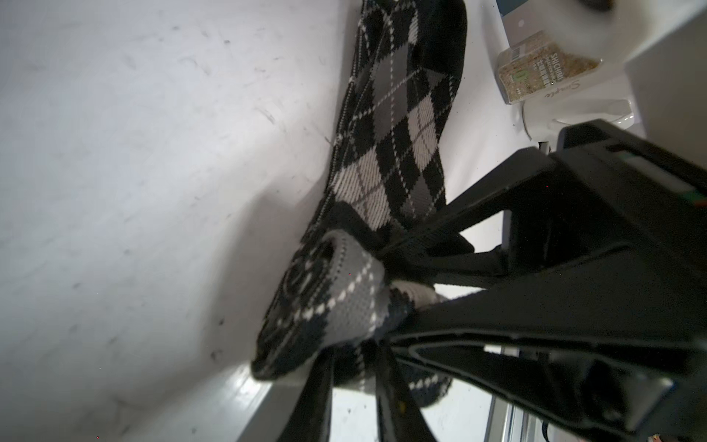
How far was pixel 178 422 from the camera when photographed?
0.072m

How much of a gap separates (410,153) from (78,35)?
0.436ft

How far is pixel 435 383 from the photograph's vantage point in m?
0.102

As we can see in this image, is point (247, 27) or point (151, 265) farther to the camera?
point (247, 27)

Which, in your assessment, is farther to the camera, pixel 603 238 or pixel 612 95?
pixel 612 95

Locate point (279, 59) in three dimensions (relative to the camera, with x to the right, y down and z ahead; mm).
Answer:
(-30, -60, 102)

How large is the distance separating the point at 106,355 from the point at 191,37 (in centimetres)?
9.0

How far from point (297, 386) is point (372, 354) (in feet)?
0.114

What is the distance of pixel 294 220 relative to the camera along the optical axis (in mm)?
101

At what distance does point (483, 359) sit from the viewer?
0.091 metres

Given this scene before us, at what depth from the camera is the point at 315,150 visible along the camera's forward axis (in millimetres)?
111

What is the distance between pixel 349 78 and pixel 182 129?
84mm

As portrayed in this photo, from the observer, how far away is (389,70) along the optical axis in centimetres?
13.6

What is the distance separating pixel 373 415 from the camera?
0.121 m

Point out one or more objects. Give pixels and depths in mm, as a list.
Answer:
- small roll (329, 302): 72 mm
- black-grey-white argyle sock (398, 126): 140 mm

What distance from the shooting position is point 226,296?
83mm

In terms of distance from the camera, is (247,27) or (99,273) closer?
(99,273)

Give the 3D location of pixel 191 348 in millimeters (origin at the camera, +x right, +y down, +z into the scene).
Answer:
(-49, 38, 76)
